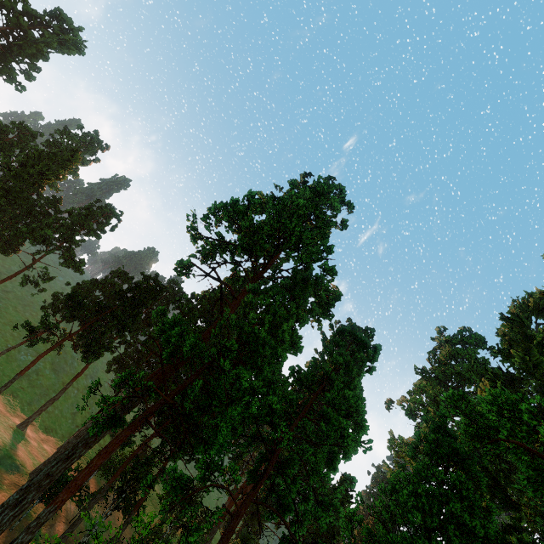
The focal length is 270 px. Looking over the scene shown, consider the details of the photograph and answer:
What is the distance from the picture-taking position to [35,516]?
2600 centimetres

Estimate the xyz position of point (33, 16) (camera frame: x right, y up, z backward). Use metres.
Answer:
(-54.05, 57.90, -61.66)

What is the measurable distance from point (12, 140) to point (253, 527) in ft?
273

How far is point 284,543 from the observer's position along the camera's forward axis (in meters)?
17.3

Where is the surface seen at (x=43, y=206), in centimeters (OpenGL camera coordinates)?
(-4048, 1153, -4825)

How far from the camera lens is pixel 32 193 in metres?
49.7

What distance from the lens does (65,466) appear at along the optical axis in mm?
19906

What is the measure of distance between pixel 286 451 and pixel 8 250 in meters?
56.4

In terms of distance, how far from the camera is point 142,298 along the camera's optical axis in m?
38.0

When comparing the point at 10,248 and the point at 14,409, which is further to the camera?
the point at 10,248

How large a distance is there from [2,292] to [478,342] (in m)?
103

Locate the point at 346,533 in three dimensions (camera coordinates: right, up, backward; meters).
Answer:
(3.63, -12.74, -13.26)

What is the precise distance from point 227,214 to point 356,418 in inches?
831

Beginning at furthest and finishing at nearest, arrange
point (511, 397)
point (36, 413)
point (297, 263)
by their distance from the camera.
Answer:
point (36, 413)
point (297, 263)
point (511, 397)

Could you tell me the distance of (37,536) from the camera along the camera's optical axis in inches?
957

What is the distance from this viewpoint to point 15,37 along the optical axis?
6003 cm

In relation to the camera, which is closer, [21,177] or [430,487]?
[430,487]

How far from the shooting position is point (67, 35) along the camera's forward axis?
66.7 metres

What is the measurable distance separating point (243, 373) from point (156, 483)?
2042cm

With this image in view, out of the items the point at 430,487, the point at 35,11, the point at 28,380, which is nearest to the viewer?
the point at 430,487

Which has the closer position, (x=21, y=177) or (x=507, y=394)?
(x=507, y=394)

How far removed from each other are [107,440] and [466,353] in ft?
237

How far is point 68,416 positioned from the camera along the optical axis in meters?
50.4
